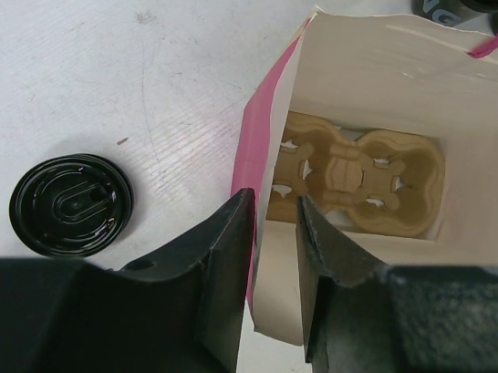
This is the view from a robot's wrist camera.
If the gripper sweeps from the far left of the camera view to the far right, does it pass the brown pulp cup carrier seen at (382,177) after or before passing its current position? after
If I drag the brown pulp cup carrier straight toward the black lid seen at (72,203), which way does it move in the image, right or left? left
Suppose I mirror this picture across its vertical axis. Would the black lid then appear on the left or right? right
